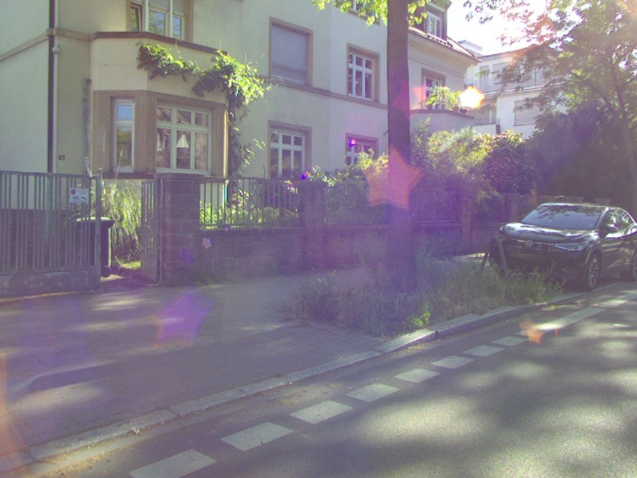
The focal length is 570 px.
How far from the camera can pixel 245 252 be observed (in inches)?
405

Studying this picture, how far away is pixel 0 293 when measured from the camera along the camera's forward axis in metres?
7.11

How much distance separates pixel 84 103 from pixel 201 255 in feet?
19.2

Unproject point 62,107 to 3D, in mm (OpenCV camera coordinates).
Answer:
(-5914, -2907, 12365)

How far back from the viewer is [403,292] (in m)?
8.02

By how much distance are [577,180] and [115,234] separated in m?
23.7

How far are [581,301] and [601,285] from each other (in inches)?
89.2

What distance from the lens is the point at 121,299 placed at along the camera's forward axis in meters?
7.58

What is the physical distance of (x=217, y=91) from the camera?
1438 centimetres

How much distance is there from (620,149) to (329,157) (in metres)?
15.7

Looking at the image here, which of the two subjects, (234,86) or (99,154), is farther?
(234,86)

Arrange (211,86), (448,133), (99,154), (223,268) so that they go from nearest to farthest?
(223,268), (99,154), (211,86), (448,133)

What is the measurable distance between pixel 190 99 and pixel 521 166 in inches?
616

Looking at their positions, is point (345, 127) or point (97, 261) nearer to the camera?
point (97, 261)

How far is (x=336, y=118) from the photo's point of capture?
20140mm

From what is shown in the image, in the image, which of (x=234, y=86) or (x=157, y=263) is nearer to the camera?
(x=157, y=263)

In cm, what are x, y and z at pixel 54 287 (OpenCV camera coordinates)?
(-373, 67, 768)

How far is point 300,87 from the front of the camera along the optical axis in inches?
734

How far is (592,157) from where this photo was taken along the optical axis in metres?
27.5

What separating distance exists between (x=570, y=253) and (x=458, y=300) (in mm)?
4048

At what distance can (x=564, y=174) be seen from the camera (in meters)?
27.9

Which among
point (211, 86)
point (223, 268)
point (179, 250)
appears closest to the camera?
point (179, 250)

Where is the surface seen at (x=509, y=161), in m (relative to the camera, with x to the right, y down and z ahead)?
(7.75, -3.14, 24.49)
